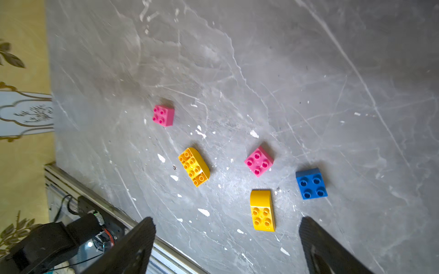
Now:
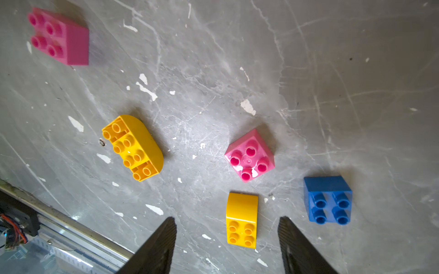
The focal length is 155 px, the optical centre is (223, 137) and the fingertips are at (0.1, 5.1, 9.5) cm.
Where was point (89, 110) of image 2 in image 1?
[169, 149]
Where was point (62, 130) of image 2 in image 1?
[153, 163]
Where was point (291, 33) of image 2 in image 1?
[268, 96]
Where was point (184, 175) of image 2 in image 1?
[222, 182]
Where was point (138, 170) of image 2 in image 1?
[196, 178]
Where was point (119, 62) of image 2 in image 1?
[187, 122]
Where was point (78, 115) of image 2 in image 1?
[163, 152]
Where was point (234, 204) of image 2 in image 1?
[254, 196]
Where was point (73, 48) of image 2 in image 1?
[168, 118]
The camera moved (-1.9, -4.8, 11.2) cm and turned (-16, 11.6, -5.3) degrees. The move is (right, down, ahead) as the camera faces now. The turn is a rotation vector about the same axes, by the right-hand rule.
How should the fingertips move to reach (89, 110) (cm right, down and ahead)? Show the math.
Match in image 1: (169, 149)
Lens distortion: small
With the camera's turn undone = (169, 149) rotated by (16, -11.6, 5.3) degrees = (130, 97)
Disparity in x = 130 - 89 = 41 px
Pixels from centre = 130 - 223 = -93 px
Depth = (focal length · move right - pixels from centre · move ahead) / disparity = (155 · (-1.9) - (-93) · 11.2) / 41 = (-294.5 - (-1041.6)) / 41 = 747.1 / 41 = 18.2 cm
Right of the camera ≈ -15.9 cm
Down from the camera ≈ -3.0 cm
From the fingertips = (right, down, depth) - fingertips = (-15.9, -3.0, 18.2) - (0.1, 5.1, 9.5) = (-16.0, -8.1, 8.7) cm
Between the fingers? no
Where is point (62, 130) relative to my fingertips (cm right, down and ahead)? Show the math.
Match in image 1: (153, 163)
Lens distortion: small
With the camera's turn undone = (153, 163) rotated by (16, -11.6, 5.3) degrees = (111, 111)
Disparity in x = 111 - 62 = 49 px
Pixels from centre = 111 - 223 = -112 px
Depth = (focal length · move right - pixels from centre · move ahead) / disparity = (155 · (-1.9) - (-112) · 11.2) / 49 = (-294.5 - (-1254.4)) / 49 = 959.9 / 49 = 19.6 cm
Right of the camera ≈ -20.5 cm
Down from the camera ≈ -0.8 cm
From the fingertips = (right, down, depth) - fingertips = (-20.5, -0.8, 19.6) - (0.1, 5.1, 9.5) = (-20.6, -5.9, 10.1) cm
Between the fingers? no
